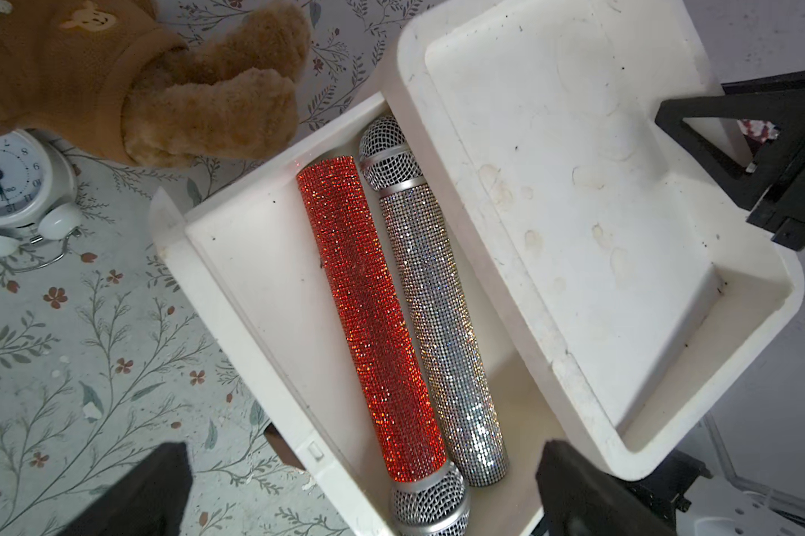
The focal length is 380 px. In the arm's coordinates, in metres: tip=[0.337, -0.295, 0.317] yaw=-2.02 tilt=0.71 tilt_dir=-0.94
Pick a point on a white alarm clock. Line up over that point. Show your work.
White alarm clock: at (3, 183)
Going straight down, the gripper lands at: (299, 386)
Error right in the picture ~ -0.195 m
Error up in the picture ~ 0.126 m
Picture right, in the arm's axes = (cos(yaw), sin(yaw)) = (cos(-2.02), sin(-2.02)) = (-0.434, -0.901)
Picture up, in the arm's axes = (-sin(yaw), cos(yaw)) = (0.901, -0.434)
Move = error right * picture right + error up * picture up = -0.195 * (-0.434, -0.901) + 0.126 * (0.901, -0.434) = (0.198, 0.121) m
Goal = tip + move = (0.337, -0.295) + (0.198, 0.121) = (0.535, -0.174) m
Length of the move = sqrt(0.198**2 + 0.121**2) = 0.232 m
Lined up to begin with (within 0.02 m)? 0.232 >= 0.02, so no
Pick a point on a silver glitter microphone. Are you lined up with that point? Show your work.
Silver glitter microphone: at (461, 401)
Going straight down, the gripper lands at: (299, 386)
Error right in the picture ~ 0.108 m
Error up in the picture ~ -0.020 m
Picture right, in the arm's axes = (cos(yaw), sin(yaw)) = (cos(-2.02), sin(-2.02)) = (-0.434, -0.901)
Picture up, in the arm's axes = (-sin(yaw), cos(yaw)) = (0.901, -0.434)
Move = error right * picture right + error up * picture up = 0.108 * (-0.434, -0.901) + (-0.020) * (0.901, -0.434) = (-0.065, -0.089) m
Goal = tip + move = (0.337, -0.295) + (-0.065, -0.089) = (0.272, -0.384) m
Length of the move = sqrt((-0.065)**2 + (-0.089)**2) = 0.110 m
Lined up (within 0.02 m)? 0.110 >= 0.02, so no
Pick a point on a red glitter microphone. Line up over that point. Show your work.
Red glitter microphone: at (431, 509)
Going straight down, the gripper lands at: (299, 386)
Error right in the picture ~ 0.082 m
Error up in the picture ~ -0.073 m
Picture right, in the arm's axes = (cos(yaw), sin(yaw)) = (cos(-2.02), sin(-2.02)) = (-0.434, -0.901)
Picture up, in the arm's axes = (-sin(yaw), cos(yaw)) = (0.901, -0.434)
Move = error right * picture right + error up * picture up = 0.082 * (-0.434, -0.901) + (-0.073) * (0.901, -0.434) = (-0.101, -0.042) m
Goal = tip + move = (0.337, -0.295) + (-0.101, -0.042) = (0.236, -0.337) m
Length of the move = sqrt((-0.101)**2 + (-0.042)**2) = 0.109 m
Lined up to begin with (within 0.02 m)? 0.109 >= 0.02, so no
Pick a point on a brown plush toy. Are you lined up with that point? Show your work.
Brown plush toy: at (52, 52)
Going straight down, the gripper lands at: (299, 386)
Error right in the picture ~ -0.158 m
Error up in the picture ~ 0.209 m
Picture right, in the arm's axes = (cos(yaw), sin(yaw)) = (cos(-2.02), sin(-2.02)) = (-0.434, -0.901)
Picture up, in the arm's axes = (-sin(yaw), cos(yaw)) = (0.901, -0.434)
Move = error right * picture right + error up * picture up = -0.158 * (-0.434, -0.901) + 0.209 * (0.901, -0.434) = (0.257, 0.052) m
Goal = tip + move = (0.337, -0.295) + (0.257, 0.052) = (0.594, -0.243) m
Length of the move = sqrt(0.257**2 + 0.052**2) = 0.262 m
Lined up (within 0.02 m)? 0.262 >= 0.02, so no
